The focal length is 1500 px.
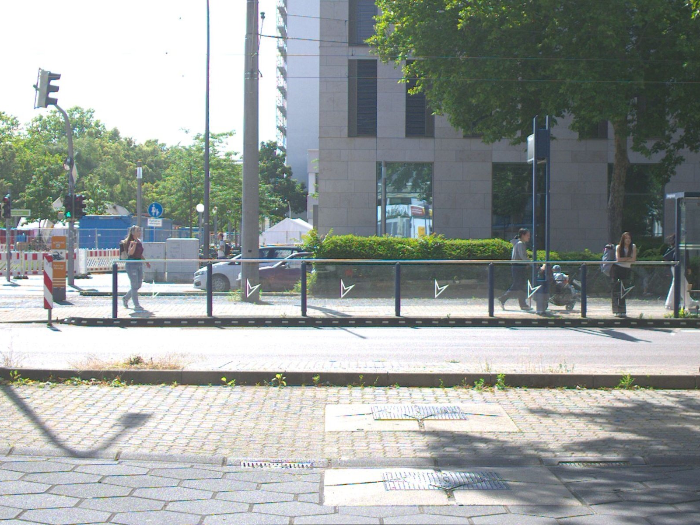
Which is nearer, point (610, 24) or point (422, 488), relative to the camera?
point (422, 488)

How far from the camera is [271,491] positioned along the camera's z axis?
32.0 ft

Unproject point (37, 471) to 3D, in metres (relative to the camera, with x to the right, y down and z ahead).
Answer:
(-2.09, 1.39, 10.06)

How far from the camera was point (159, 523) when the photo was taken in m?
8.36

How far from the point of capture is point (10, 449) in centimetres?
1069

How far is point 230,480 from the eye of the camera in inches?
393

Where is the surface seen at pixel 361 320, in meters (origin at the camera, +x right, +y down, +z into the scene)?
(0.22, 1.09, 28.06)

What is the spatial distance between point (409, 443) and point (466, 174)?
176 ft

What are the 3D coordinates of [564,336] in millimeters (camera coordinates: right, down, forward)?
(3783, 1290, 26439)

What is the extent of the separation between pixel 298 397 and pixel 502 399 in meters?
1.90

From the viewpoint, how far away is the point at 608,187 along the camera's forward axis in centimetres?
6473

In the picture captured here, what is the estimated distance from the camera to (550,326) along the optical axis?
28.2m

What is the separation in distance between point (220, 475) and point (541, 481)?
2.18 m

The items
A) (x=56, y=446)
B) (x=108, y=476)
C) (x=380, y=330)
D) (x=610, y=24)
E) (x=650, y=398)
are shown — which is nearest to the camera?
(x=108, y=476)

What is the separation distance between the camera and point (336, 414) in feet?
42.7

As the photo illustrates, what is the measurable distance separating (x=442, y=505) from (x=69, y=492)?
229cm

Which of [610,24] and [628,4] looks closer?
[628,4]

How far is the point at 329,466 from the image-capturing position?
34.9 feet

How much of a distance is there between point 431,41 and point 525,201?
1399 cm

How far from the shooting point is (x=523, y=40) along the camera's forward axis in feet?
172

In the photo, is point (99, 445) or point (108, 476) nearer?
point (108, 476)

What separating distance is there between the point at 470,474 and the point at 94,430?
320 cm

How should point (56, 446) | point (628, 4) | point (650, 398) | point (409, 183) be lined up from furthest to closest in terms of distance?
point (409, 183) → point (628, 4) → point (650, 398) → point (56, 446)
